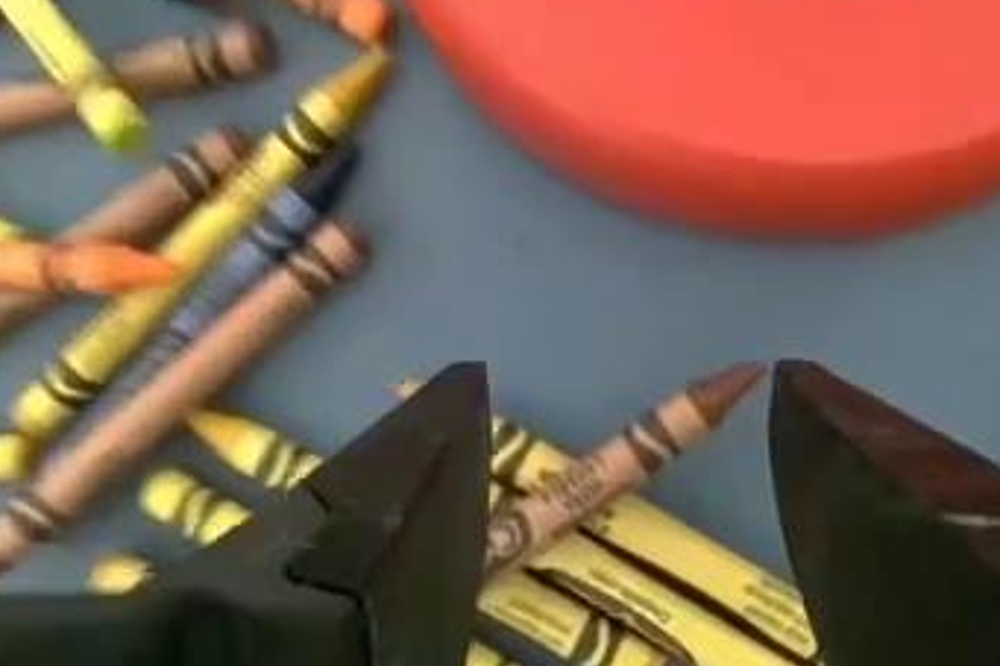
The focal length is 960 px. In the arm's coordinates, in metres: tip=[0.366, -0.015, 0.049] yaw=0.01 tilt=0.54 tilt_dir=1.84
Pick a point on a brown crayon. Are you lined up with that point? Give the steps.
Brown crayon: pixel (620, 465)
Going straight down, the gripper lands at: (656, 415)
Gap right in the picture ≈ -0.006 m
Gap up in the picture ≈ -0.008 m
Picture right, in the arm's axes = (cos(yaw), sin(yaw)) = (cos(0.01), sin(0.01)) = (1.000, 0.010)
Picture up, in the arm's axes = (-sin(yaw), cos(yaw)) = (-0.010, 1.000)
Move = gap right × picture right + gap up × picture up = -0.006 × (1.000, 0.010) + (-0.008) × (-0.010, 1.000) = (-0.006, -0.008) m
New position = tip + move = (0.366, -0.015) + (-0.006, -0.008) = (0.360, -0.023) m
Distance to move = √((-0.006)² + (-0.008)²) = 0.010 m
Lined up (within 0.02 m)? 0.010 < 0.02, so yes
